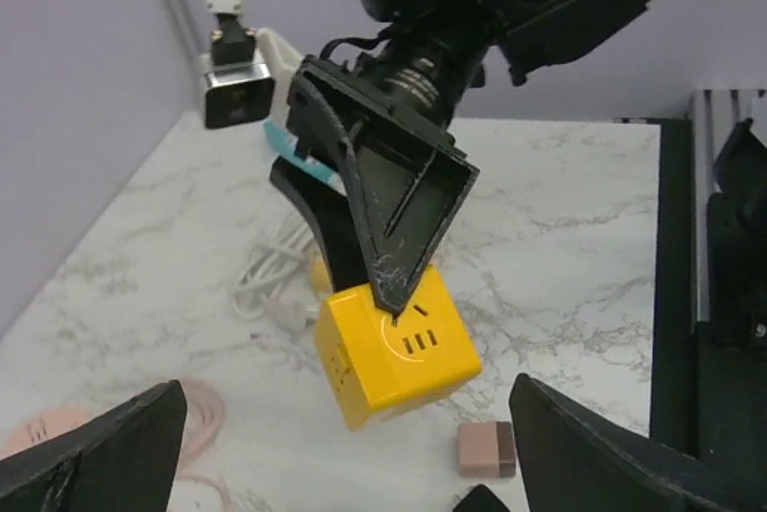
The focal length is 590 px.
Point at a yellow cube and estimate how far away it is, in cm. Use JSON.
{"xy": [388, 365], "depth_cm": 27.7}
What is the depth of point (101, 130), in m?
0.79
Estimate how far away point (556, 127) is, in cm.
74.6
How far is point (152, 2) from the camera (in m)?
0.84
